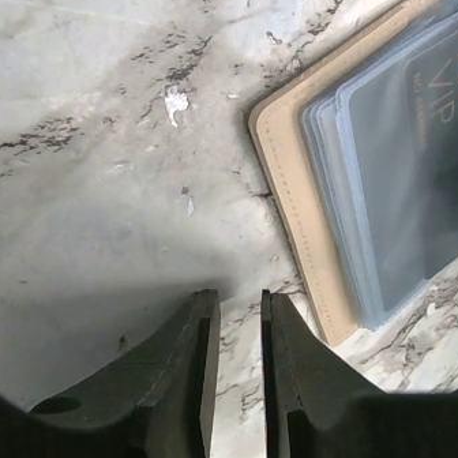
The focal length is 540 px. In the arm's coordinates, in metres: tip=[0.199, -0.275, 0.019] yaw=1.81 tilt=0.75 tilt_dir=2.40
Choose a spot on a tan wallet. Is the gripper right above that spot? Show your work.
Tan wallet: at (276, 120)
Going straight down, the gripper lands at: (222, 291)
Offset right in the picture ≈ 0.015 m
Offset up in the picture ≈ 0.049 m
Picture right, in the arm's axes = (cos(yaw), sin(yaw)) = (cos(1.81), sin(1.81)) = (-0.237, 0.972)
Picture up, in the arm's axes = (-sin(yaw), cos(yaw)) = (-0.972, -0.237)
Move = offset right · picture right + offset up · picture up = 0.015 · (-0.237, 0.972) + 0.049 · (-0.972, -0.237) = (-0.051, 0.003) m
Target = tip + move = (0.199, -0.275) + (-0.051, 0.003) = (0.148, -0.272) m
Length of the move = √((-0.051)² + 0.003²) = 0.051 m
Lined up (within 0.02 m)? 0.051 ≥ 0.02, so no
